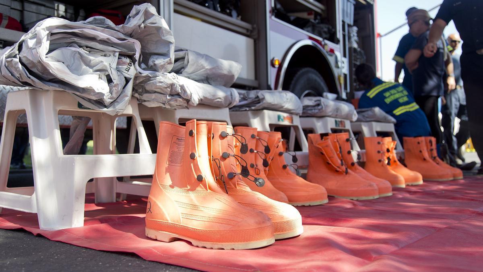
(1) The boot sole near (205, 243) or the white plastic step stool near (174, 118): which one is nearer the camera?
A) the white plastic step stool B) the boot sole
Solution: B) the boot sole
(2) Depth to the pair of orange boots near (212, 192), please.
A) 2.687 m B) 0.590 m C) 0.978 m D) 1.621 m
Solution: D) 1.621 m
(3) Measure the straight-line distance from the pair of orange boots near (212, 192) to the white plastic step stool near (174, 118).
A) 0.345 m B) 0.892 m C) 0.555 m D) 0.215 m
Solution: C) 0.555 m
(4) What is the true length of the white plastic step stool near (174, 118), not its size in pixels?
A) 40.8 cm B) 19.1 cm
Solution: A) 40.8 cm
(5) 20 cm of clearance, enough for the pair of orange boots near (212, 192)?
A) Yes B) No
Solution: B) No
